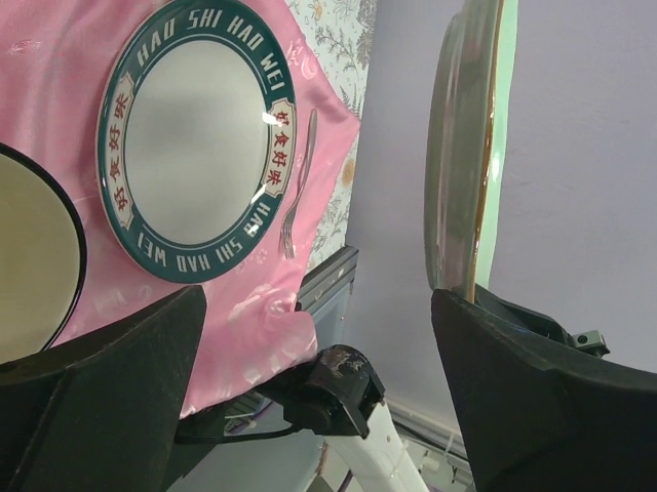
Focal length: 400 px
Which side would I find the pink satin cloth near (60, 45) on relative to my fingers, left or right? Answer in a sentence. The lateral correction needed for the pink satin cloth is to the left.
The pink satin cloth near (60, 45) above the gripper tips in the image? Yes.
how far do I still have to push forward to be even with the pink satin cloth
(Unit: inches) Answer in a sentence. The forward offset of the pink satin cloth from the gripper's fingertips along the gripper's axis is 4.4 in.
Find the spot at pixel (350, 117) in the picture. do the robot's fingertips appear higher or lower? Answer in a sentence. In the picture, the robot's fingertips appear lower than the spot at pixel (350, 117).
